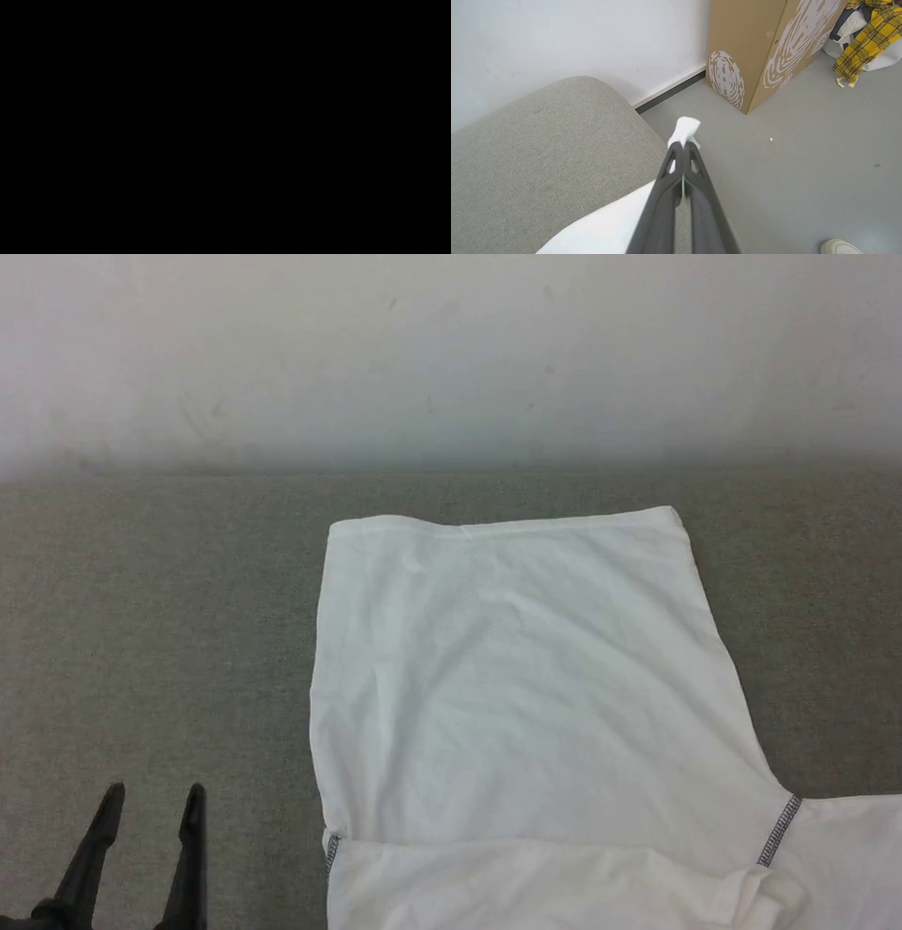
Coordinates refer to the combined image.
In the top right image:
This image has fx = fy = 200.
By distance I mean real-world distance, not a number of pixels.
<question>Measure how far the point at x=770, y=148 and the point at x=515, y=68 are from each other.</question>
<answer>Roughly 30.3 in in a straight line.</answer>
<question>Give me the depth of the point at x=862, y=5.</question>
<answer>27.1 in.</answer>
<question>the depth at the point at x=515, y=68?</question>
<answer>Its depth is about 18.4 in.</answer>
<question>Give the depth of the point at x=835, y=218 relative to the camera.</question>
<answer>About 21.7 in.</answer>
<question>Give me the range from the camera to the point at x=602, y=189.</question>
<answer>That's 11.1 in.</answer>
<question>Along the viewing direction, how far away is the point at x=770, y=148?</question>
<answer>It's 27.0 in away.</answer>
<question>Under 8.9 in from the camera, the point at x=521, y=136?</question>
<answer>no</answer>
